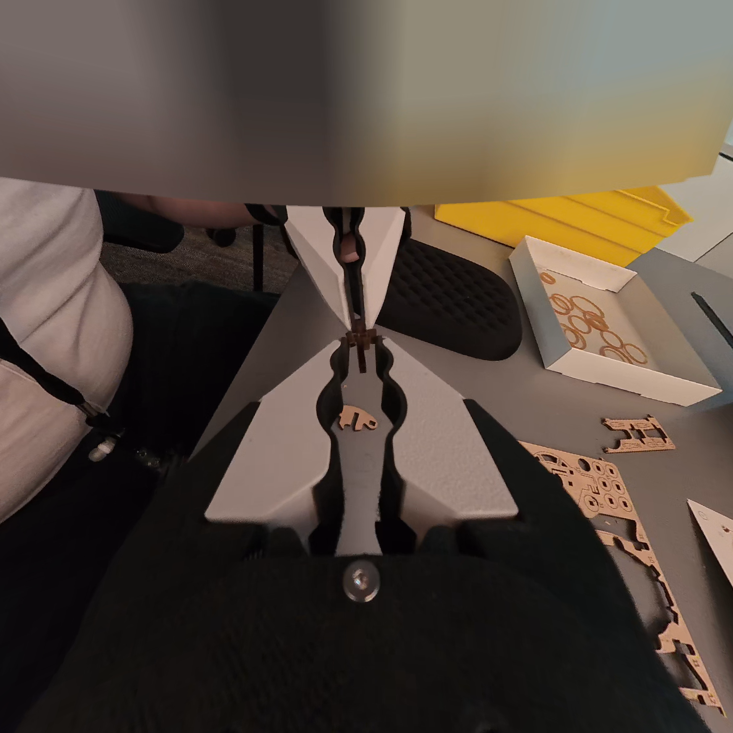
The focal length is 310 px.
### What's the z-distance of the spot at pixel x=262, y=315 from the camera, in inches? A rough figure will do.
I'd estimate 16 in.

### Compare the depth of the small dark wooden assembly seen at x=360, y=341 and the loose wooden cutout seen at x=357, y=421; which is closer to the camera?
Pretty sure it's the small dark wooden assembly.

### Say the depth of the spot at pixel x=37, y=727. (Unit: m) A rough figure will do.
Approximately 0.04 m.

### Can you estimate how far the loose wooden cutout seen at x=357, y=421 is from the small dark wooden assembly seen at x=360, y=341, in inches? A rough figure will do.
Somewhere around 3 in.

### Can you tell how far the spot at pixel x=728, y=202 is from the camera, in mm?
The camera is 2319 mm from the spot at pixel x=728, y=202.

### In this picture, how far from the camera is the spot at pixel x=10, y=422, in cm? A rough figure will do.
It's roughly 19 cm from the lens.

